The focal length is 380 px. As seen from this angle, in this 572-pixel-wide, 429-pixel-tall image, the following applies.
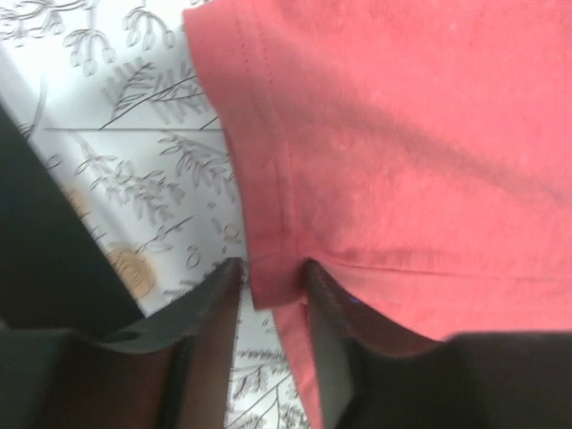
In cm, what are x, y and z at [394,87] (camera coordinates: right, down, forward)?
(3.6, -4.3, 12.8)

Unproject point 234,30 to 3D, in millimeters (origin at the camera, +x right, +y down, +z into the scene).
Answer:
(-17, -62, 126)

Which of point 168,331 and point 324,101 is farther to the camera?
point 324,101

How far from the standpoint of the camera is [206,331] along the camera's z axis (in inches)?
3.03

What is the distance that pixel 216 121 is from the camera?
5.58 inches

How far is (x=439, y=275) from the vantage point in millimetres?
154

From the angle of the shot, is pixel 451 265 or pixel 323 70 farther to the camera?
pixel 451 265

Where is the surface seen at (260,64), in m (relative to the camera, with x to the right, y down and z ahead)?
(-0.009, -0.051, 0.128)

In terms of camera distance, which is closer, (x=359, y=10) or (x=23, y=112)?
(x=359, y=10)

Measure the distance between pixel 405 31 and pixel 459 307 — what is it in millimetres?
111

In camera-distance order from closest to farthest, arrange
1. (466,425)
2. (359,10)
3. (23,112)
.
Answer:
(466,425) → (359,10) → (23,112)

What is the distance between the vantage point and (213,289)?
108mm

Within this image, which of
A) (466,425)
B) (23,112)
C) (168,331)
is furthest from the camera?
(23,112)

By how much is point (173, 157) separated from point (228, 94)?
34mm

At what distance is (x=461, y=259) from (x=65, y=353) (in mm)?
150

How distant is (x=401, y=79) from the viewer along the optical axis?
127mm

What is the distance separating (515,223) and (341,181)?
0.070 m

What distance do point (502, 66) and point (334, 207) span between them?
74 mm

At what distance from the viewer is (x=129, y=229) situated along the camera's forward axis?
16.1cm

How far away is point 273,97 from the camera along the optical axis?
0.132m

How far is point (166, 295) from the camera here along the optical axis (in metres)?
0.173

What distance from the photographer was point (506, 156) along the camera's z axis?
135 mm

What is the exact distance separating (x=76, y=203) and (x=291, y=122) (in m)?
0.099
